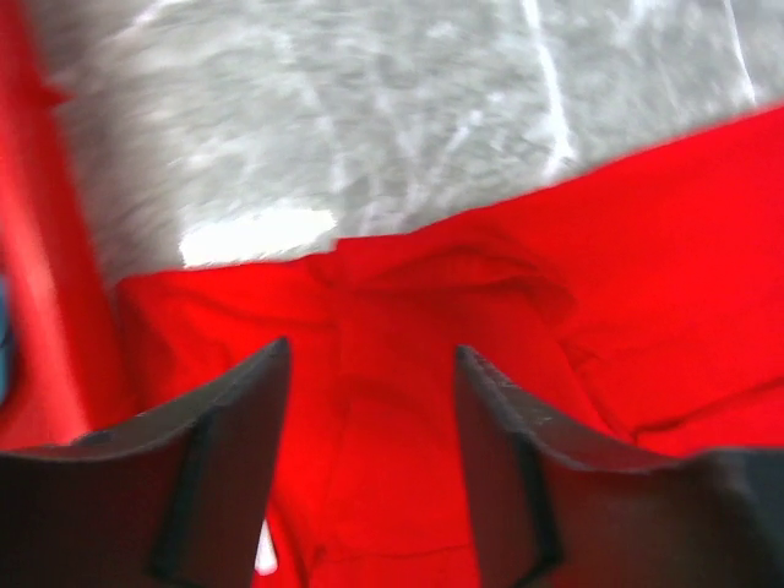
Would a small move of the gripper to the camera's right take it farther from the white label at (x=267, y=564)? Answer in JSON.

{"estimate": "yes"}

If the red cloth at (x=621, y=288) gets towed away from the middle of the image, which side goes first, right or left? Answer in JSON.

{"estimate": "right"}

